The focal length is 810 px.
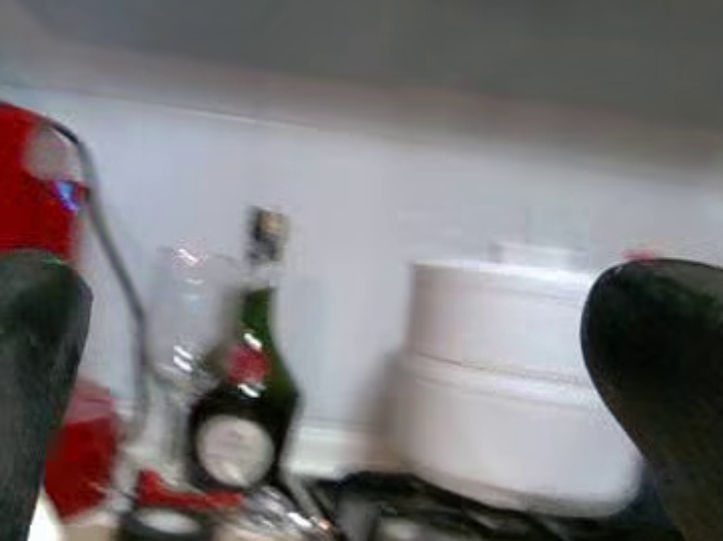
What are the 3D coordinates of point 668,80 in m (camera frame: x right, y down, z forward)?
(0.328, -0.206, 0.901)

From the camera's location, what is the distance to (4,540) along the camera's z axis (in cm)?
7.4

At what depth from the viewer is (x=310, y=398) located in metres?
0.792

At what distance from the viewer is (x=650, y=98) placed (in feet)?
2.940

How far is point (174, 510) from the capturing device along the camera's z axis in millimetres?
550

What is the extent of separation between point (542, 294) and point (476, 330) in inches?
2.12

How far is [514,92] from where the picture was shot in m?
0.860

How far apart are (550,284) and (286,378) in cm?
23.4

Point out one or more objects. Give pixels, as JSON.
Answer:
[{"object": "dark glass bottle", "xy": [240, 396]}]

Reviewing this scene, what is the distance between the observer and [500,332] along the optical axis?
594mm

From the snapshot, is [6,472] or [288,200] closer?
[6,472]

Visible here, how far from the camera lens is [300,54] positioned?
810mm

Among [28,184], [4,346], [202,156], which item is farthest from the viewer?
[202,156]

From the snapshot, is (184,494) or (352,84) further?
(352,84)

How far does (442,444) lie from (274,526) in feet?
0.447

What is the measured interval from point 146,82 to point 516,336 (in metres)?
0.437

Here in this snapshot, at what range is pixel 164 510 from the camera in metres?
0.546

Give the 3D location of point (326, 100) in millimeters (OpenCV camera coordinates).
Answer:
(-37, -173, 814)
